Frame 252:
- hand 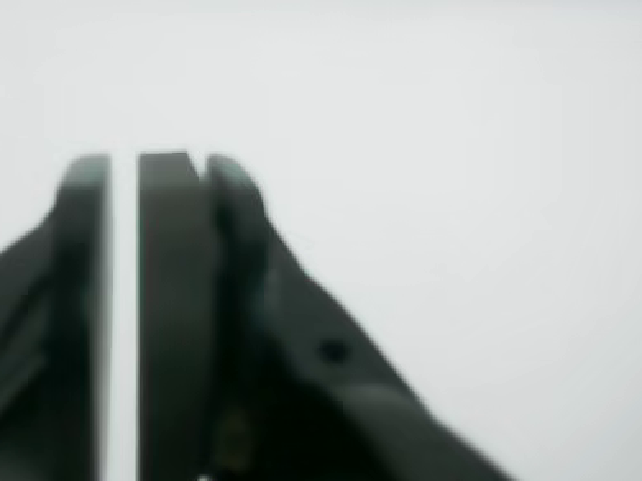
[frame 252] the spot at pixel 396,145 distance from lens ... 29.3 cm
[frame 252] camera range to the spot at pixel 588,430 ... 25.2 cm
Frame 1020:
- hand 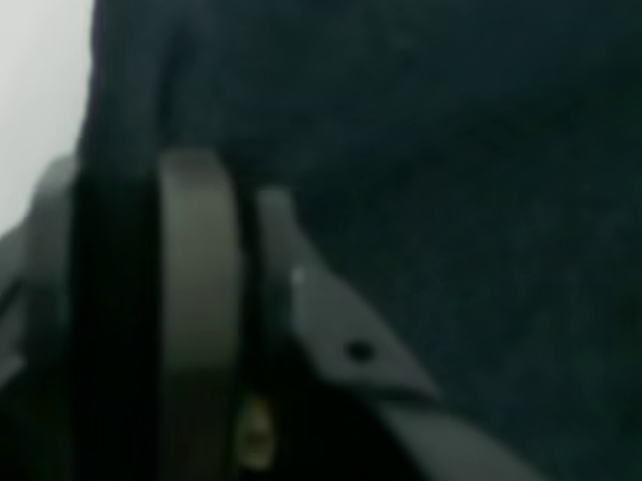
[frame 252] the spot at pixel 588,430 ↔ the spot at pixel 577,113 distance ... 9.8 cm
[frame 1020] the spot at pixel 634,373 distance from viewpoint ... 15.9 cm
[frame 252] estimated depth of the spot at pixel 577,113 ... 29.3 cm
